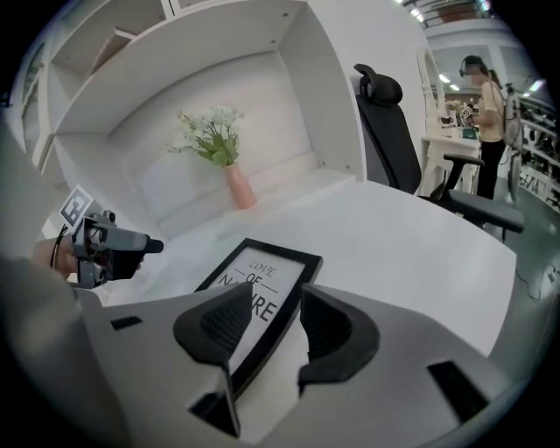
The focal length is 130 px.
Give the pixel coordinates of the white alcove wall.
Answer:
[220, 95]

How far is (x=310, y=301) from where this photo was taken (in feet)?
0.301

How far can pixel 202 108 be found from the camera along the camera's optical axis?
32.1cm

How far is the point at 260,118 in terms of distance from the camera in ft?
1.270

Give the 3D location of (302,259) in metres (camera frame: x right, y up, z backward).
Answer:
(0.032, -0.052, -0.174)

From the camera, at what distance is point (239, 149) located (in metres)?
0.419

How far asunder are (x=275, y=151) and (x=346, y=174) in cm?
26.0

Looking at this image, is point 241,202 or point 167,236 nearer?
point 241,202

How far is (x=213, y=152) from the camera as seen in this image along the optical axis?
0.891ft

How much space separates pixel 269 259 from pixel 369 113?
0.531 m

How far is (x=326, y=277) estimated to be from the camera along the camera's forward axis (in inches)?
5.88

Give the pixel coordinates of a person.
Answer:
(486, 87)

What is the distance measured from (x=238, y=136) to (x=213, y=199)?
0.799 feet

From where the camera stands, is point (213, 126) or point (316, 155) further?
point (316, 155)

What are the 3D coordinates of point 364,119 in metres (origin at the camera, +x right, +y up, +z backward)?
(0.274, 0.327, -0.318)

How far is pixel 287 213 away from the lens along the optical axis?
0.304 meters

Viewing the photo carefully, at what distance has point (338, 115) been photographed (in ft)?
0.898

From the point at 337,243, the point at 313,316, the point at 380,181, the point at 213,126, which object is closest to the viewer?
the point at 313,316

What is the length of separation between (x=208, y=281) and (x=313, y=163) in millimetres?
508
